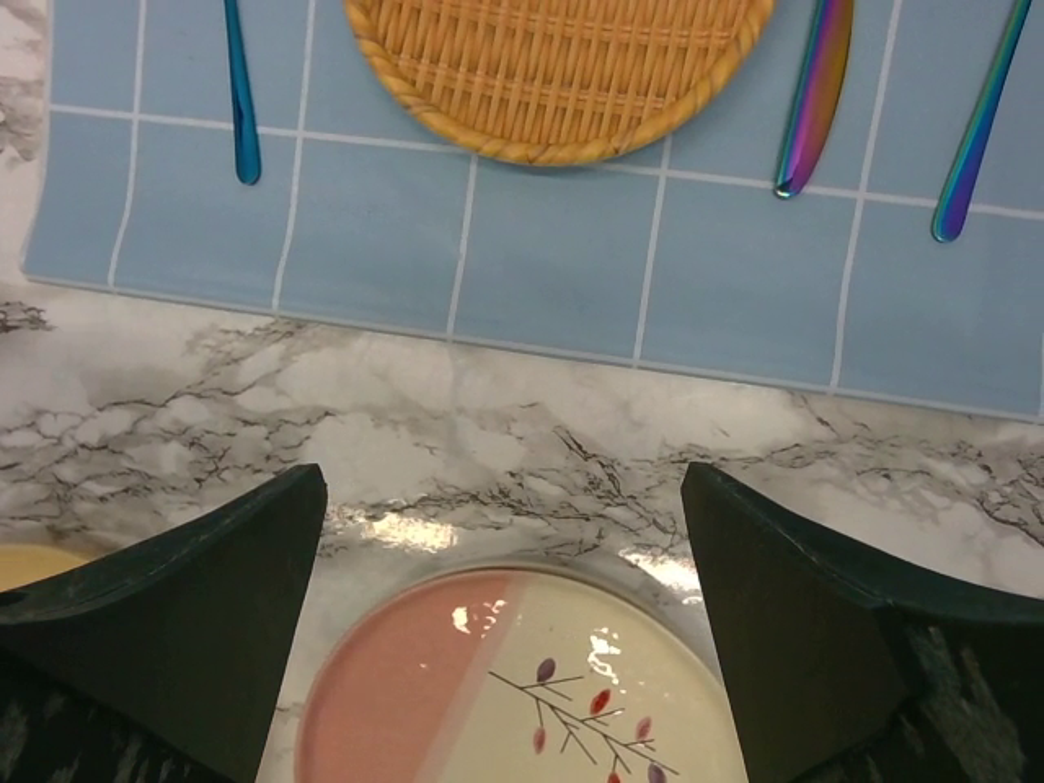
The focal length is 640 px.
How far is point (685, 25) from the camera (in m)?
0.252
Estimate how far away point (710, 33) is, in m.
0.249
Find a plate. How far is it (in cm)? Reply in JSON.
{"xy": [513, 676], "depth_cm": 28.6}
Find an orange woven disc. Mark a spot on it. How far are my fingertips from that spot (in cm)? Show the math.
Where the fingertips would meet: at (500, 479), depth ≈ 14.9 cm
Orange woven disc: at (539, 82), depth ≈ 26.2 cm
Ahead = object depth - fingertip depth = 26.2 - 14.9 = 11.3 cm
Right of the fingertips ≈ 1.1 cm
Down from the fingertips ≈ -14.8 cm
Total distance = √(ahead² + right² + down²) = √(11.3² + 1.1² + (-14.8)²) = 18.7 cm
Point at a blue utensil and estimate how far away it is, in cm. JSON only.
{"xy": [245, 126], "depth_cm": 29.2}
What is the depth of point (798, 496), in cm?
28.1
